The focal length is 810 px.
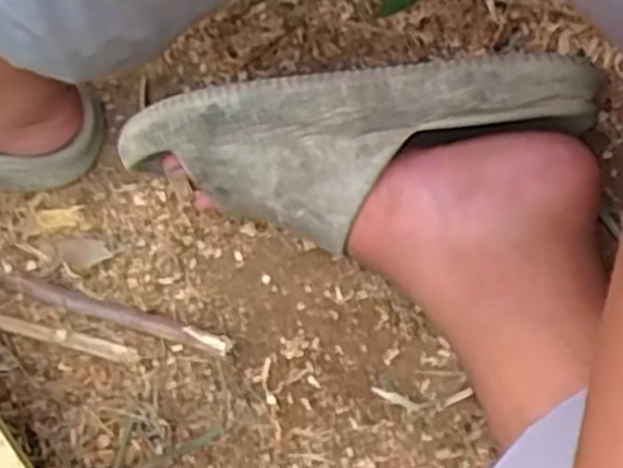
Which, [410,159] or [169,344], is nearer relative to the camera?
[410,159]

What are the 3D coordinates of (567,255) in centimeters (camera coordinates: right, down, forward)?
(13.8, 1.2, 43.9)

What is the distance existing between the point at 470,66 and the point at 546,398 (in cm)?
18.4

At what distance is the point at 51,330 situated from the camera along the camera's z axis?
0.59m

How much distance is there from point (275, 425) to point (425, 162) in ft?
0.68

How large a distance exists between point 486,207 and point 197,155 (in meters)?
0.17

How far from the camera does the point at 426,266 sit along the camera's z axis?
0.46 meters

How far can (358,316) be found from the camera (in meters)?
0.54

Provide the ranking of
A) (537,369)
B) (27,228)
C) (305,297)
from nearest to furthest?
(537,369) < (305,297) < (27,228)

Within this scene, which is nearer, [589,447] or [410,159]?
[589,447]

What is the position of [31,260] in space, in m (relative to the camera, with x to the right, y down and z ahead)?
(-0.216, 0.021, 0.614)

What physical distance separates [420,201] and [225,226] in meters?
0.17

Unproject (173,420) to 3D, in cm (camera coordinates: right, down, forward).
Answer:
(-9.7, 13.1, 56.6)

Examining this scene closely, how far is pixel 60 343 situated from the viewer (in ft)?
1.94

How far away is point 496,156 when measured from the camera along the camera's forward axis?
466 mm

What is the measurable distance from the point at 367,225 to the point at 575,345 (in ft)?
0.43

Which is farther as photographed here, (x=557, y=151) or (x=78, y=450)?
(x=78, y=450)

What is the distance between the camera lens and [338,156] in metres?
0.47

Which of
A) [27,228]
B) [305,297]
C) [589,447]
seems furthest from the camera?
[27,228]

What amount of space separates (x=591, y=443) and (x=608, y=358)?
0.03 metres

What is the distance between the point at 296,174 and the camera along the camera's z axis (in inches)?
18.71

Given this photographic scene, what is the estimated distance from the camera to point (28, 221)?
0.62 m

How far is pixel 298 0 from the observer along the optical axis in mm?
605
